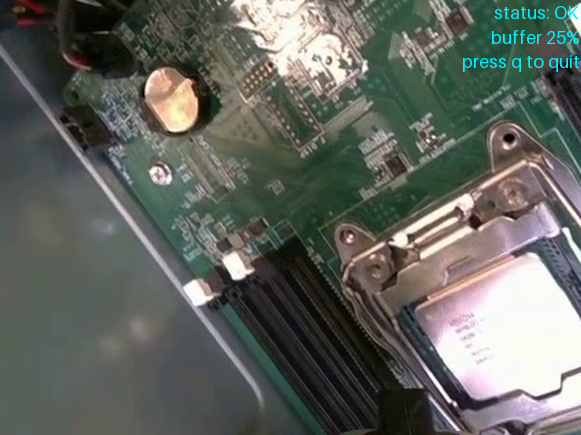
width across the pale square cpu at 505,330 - 42mm
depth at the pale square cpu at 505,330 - 148mm
